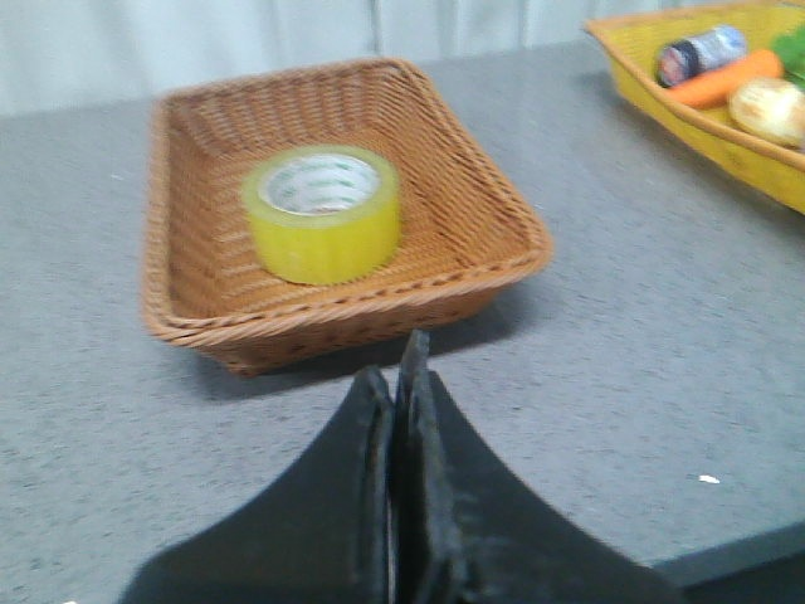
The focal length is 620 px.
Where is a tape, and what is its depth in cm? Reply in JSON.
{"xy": [322, 201], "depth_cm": 49.5}
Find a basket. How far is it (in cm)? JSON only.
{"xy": [473, 238], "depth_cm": 43.9}
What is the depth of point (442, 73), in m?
0.752
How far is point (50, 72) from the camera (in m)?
0.684
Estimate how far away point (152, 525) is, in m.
0.313
